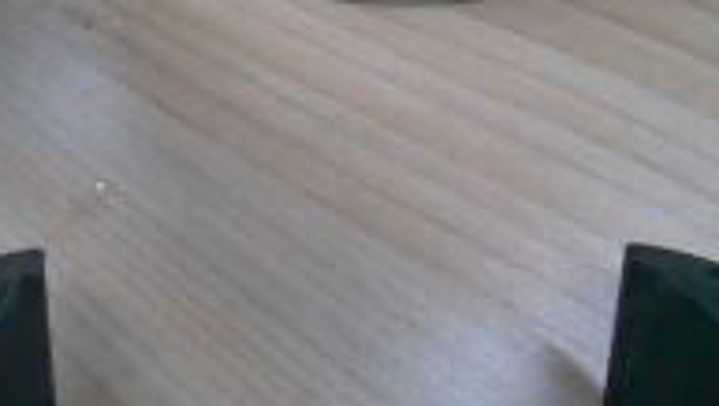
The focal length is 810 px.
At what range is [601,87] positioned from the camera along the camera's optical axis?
138 mm

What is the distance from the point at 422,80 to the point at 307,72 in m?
0.019

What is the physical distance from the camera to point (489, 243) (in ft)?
0.392

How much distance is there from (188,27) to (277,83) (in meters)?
0.019

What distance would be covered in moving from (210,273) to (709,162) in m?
0.078

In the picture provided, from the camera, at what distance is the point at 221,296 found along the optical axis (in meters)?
0.111

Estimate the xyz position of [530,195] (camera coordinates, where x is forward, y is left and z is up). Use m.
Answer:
(0.125, -0.025, 0.001)

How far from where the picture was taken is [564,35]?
143 mm

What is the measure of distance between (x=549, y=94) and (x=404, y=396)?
2.26 inches

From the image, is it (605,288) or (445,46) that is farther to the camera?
(445,46)

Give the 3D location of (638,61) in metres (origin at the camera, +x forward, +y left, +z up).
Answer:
(0.141, -0.045, 0.023)

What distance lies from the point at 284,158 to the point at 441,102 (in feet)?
0.090

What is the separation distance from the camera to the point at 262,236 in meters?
0.116

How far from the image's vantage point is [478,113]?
0.434 ft

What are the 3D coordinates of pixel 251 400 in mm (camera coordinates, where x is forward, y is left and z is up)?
(103, 14, -26)

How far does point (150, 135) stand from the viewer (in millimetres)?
124

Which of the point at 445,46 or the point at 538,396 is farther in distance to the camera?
the point at 445,46

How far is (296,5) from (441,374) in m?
0.069

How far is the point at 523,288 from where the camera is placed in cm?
11.6

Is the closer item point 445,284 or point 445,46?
point 445,284

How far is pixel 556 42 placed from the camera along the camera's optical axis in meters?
0.142
